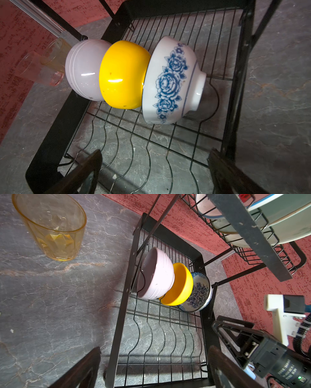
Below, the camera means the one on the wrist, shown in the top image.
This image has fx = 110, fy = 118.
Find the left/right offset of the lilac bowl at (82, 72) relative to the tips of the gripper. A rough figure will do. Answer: It's 11 cm to the left.
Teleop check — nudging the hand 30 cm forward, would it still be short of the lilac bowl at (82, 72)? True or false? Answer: false
